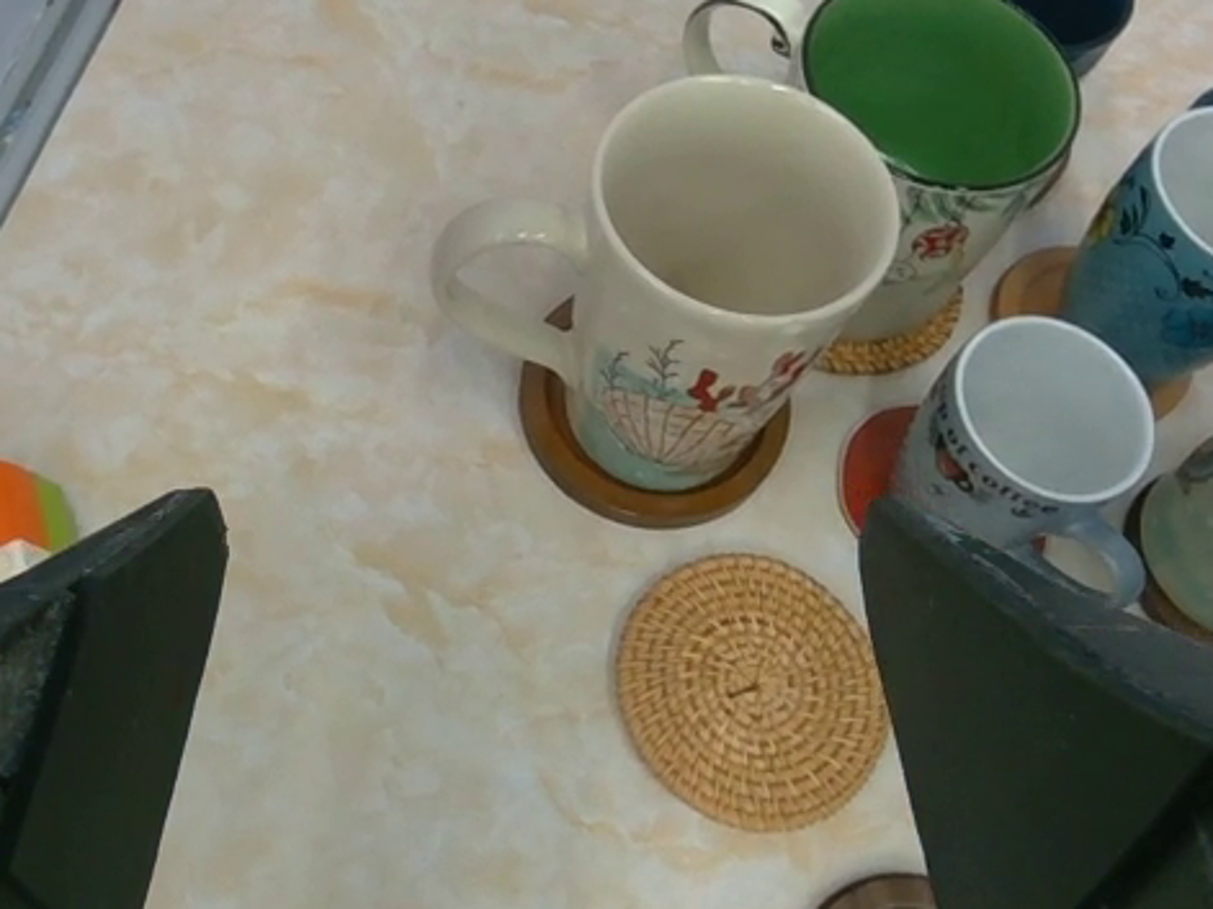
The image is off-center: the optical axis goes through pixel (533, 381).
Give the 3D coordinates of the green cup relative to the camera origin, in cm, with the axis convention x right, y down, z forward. (14.6, -12.7, 42.8)
